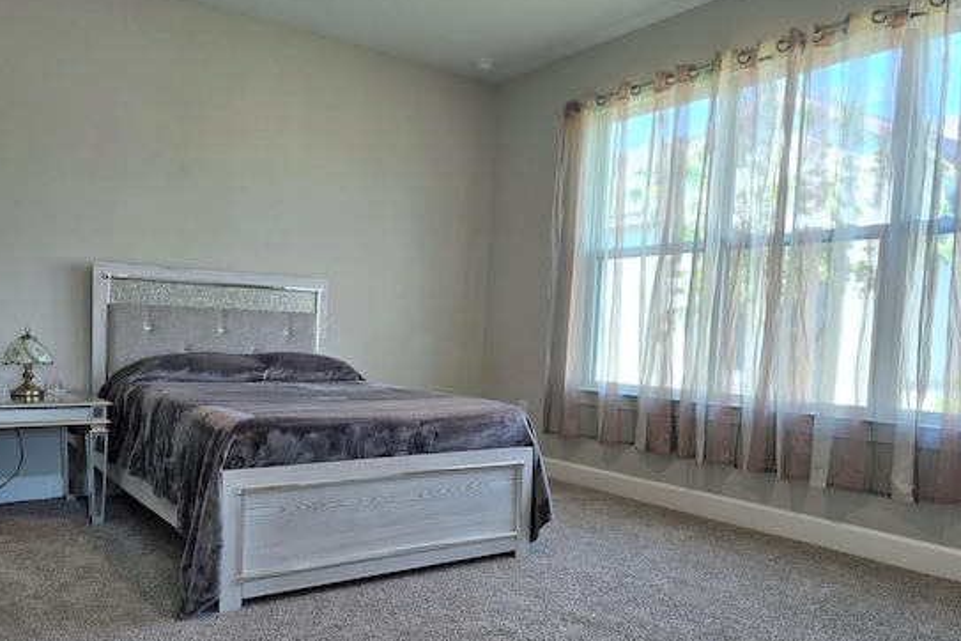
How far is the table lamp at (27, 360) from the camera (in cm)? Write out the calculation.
Edge pixels: (26, 327), (26, 402)
Physical span ≈ 33.3 cm
Apparent span = 402 − 327 = 75 px
Focal length ≈ 710 px
Depth = focal length × physical span / apparent span = 710 × 33.3 / 75 = 315.2 cm
